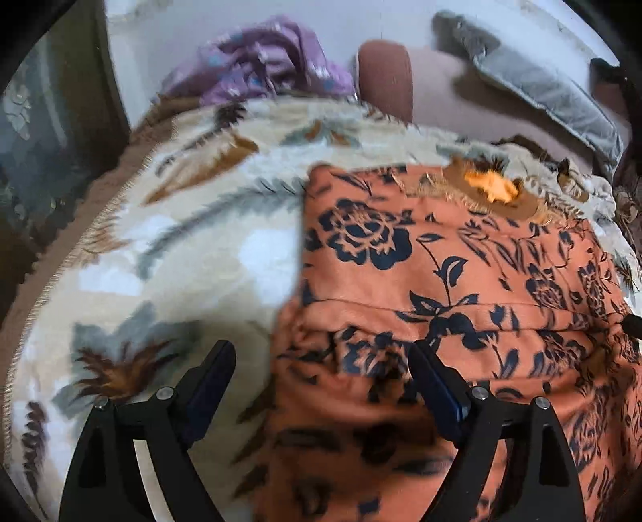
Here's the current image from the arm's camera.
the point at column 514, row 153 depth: 33.6 centimetres
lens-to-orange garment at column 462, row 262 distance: 14.3 centimetres
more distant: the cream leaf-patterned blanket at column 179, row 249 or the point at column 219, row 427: the cream leaf-patterned blanket at column 179, row 249
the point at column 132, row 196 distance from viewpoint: 26.0 centimetres
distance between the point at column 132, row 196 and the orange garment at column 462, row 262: 39.1 centimetres
